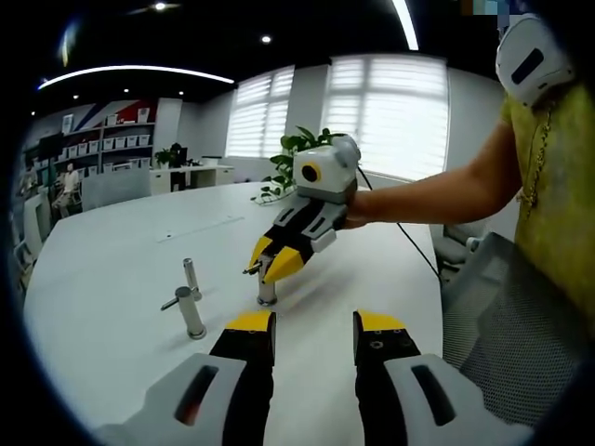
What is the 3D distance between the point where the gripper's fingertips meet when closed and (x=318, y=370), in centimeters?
10.4

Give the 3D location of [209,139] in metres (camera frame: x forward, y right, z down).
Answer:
(4.093, -2.557, -2.172)

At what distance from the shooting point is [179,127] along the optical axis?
12.770 feet

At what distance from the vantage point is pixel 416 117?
185.4cm

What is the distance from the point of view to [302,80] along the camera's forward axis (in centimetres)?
250.1

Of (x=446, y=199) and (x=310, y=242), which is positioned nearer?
(x=310, y=242)

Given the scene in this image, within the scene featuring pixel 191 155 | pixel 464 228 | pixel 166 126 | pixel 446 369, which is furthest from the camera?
pixel 191 155

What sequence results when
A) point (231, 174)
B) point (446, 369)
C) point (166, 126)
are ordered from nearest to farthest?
point (446, 369) → point (231, 174) → point (166, 126)

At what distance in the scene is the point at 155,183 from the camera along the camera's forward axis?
2.015 metres

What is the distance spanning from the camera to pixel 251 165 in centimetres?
345.3

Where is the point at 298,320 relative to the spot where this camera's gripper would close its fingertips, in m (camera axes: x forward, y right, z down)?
(0.122, -0.021, 0.064)

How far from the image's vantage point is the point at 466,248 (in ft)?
4.369

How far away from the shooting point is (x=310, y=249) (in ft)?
0.721

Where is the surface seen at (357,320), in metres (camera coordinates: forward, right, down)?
(0.098, 0.025, 0.051)

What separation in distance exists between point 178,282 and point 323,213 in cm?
25.7

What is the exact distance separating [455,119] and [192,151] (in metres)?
5.790

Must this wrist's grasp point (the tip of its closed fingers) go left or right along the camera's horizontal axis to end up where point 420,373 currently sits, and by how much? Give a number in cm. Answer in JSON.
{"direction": "right", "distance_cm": 3.6}

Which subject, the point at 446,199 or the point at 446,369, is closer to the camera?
the point at 446,369

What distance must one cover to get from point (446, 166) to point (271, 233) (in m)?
2.329

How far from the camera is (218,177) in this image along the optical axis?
292.0 cm

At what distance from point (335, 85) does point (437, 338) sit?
303.3 cm

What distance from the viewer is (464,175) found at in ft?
0.756

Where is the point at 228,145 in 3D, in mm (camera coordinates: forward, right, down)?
(3807, -1850, -1798)

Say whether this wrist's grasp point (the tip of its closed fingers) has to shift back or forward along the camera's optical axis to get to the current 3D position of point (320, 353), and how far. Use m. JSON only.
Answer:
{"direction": "forward", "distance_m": 0.073}

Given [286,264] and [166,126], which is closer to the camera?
[286,264]

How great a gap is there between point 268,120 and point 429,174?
276.6 centimetres

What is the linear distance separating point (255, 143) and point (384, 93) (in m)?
2.439
